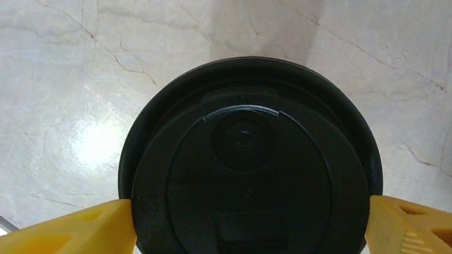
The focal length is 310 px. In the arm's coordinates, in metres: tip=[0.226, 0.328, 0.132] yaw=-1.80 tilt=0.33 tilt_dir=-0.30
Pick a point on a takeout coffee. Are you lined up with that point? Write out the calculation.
Takeout coffee: at (248, 169)
Going straight down, the gripper lands at: (249, 215)
Gap right in the image: about 0.000 m
Gap up in the image: about 0.016 m
Image right, in the arm's axes = (cos(yaw), sin(yaw)) = (cos(-1.80), sin(-1.80)) = (-0.227, -0.974)
Image up, in the arm's axes = (-sin(yaw), cos(yaw)) = (0.974, -0.227)
Move = gap right * image right + gap up * image up = 0.000 * (-0.227, -0.974) + 0.016 * (0.974, -0.227) = (0.016, -0.004) m
Target = tip + move = (0.226, 0.328) + (0.016, -0.004) = (0.242, 0.324) m
Distance to move = sqrt(0.016^2 + (-0.004)^2) = 0.016 m
Lined up (within 0.02 m)? 0.016 < 0.02, so yes
